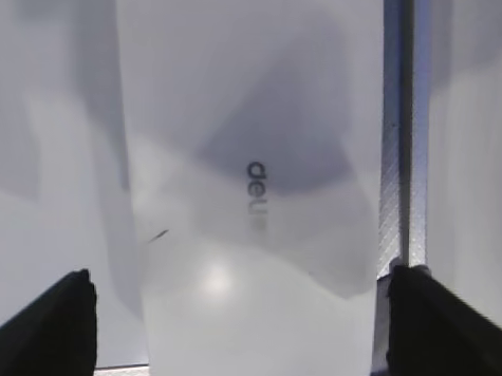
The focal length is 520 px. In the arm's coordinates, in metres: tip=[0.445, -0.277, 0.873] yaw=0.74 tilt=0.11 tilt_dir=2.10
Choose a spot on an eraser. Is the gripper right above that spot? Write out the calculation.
Eraser: at (249, 169)
Going straight down, the gripper lands at: (238, 278)
Offset right in the image ~ 0.003 m
Offset up in the image ~ 0.028 m
Image right, in the arm's axes = (cos(yaw), sin(yaw)) = (cos(0.74), sin(0.74)) = (0.738, 0.674)
Image up, in the arm's axes = (-sin(yaw), cos(yaw)) = (-0.674, 0.738)
Move = offset right * image right + offset up * image up = 0.003 * (0.738, 0.674) + 0.028 * (-0.674, 0.738) = (-0.017, 0.023) m
Goal = tip + move = (0.445, -0.277) + (-0.017, 0.023) = (0.428, -0.254) m
Length of the move = sqrt((-0.017)**2 + 0.023**2) = 0.029 m
Lined up (within 0.02 m)? 0.029 >= 0.02, so no
